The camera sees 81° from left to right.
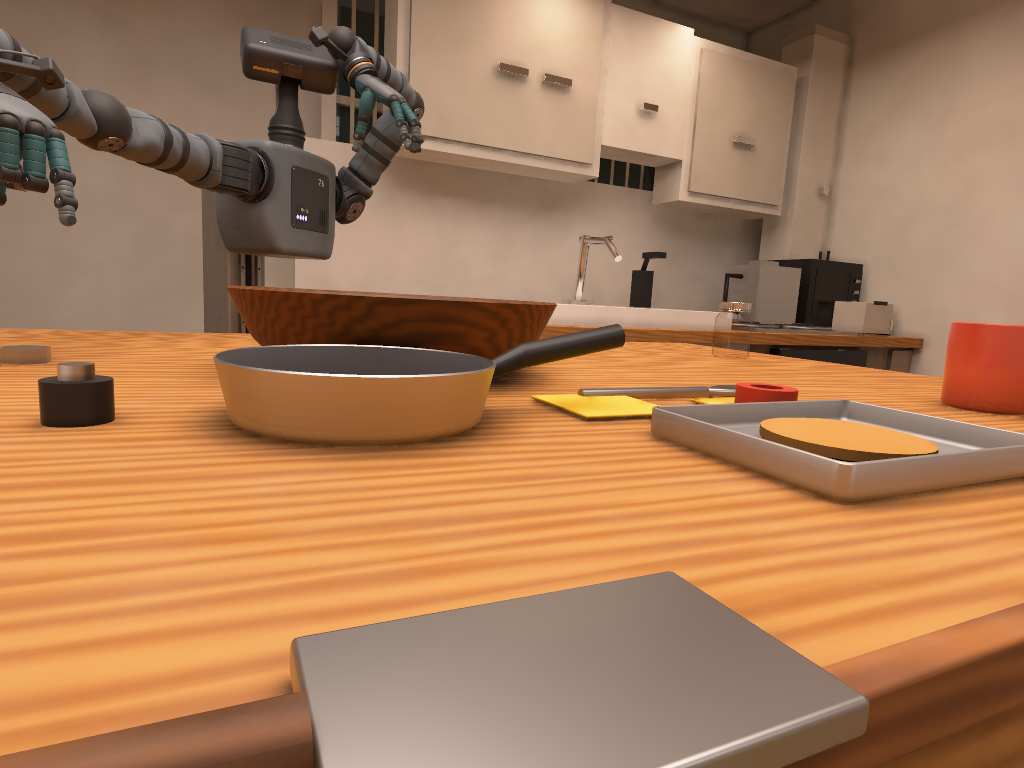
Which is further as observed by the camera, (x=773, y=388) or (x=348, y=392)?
(x=773, y=388)

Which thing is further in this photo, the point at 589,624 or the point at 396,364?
the point at 396,364

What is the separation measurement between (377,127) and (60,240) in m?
2.15

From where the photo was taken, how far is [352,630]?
0.15m

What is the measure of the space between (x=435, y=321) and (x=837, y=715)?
1.550 ft

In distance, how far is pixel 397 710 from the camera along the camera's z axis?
4.88 inches

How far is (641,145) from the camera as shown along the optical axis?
2973 mm

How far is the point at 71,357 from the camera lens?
0.69m

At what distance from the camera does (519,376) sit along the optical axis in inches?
29.18

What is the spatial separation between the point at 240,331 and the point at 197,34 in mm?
2263

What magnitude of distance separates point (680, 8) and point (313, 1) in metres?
2.31

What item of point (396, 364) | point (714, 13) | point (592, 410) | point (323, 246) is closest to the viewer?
point (592, 410)

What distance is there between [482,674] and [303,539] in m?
0.12

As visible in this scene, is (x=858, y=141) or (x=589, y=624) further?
(x=858, y=141)

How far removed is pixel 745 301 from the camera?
10.341 ft

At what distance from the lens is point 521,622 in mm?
161

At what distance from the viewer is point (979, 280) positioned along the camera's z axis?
289.8cm

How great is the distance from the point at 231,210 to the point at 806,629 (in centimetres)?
129.4

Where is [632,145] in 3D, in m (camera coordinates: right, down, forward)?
(0.592, -1.172, 2.950)

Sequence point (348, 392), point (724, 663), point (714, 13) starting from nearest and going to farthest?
point (724, 663) → point (348, 392) → point (714, 13)

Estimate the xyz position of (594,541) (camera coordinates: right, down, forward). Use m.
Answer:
(0.034, 0.064, 0.244)

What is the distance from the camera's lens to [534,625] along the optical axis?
160mm

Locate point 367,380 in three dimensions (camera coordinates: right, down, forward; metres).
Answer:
(-0.085, -0.002, 0.355)
